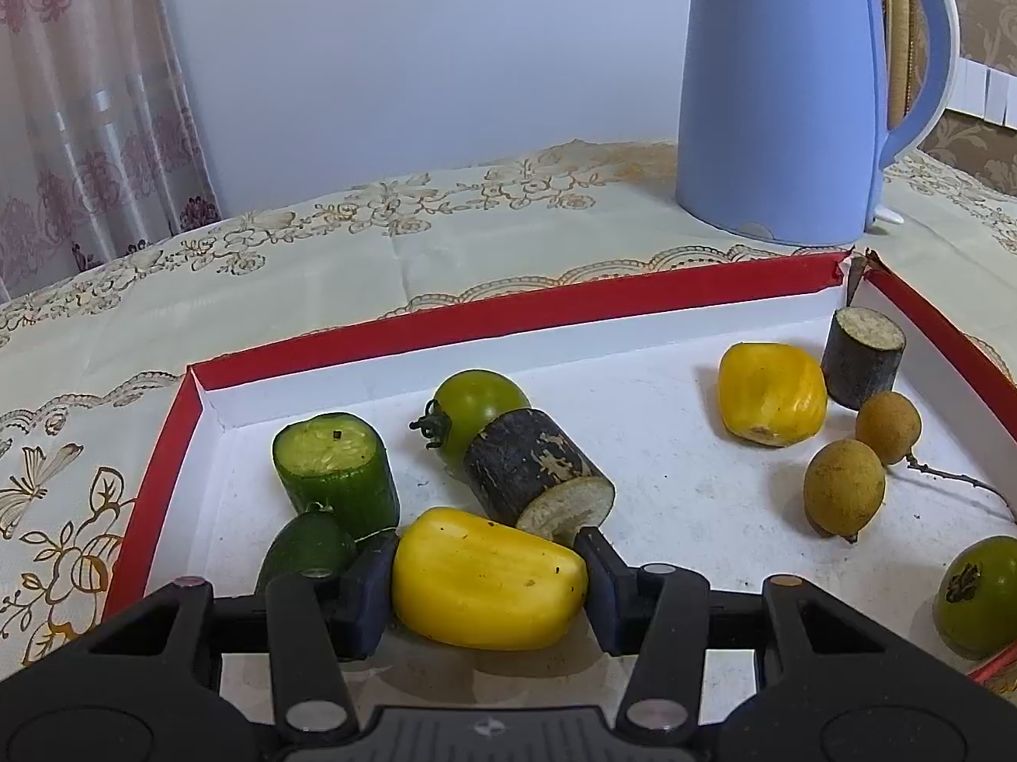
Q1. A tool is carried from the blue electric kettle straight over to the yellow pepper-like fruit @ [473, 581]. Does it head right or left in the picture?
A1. left

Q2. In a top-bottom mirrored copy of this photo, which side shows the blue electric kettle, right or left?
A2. right

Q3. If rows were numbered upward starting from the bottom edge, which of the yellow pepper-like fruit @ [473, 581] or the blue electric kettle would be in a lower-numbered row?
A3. the yellow pepper-like fruit

